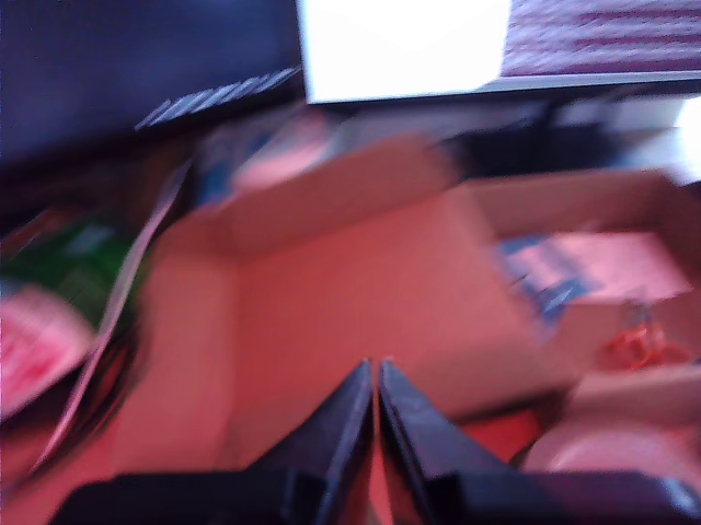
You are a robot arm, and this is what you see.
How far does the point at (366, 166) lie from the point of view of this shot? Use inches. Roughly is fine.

approximately 15 inches

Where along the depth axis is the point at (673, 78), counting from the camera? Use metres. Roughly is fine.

approximately 0.45 metres

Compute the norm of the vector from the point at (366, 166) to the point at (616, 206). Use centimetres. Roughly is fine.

approximately 24 centimetres

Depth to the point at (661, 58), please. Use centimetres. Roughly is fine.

approximately 44 centimetres

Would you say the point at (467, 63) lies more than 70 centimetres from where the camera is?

no

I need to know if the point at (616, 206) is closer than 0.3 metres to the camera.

no

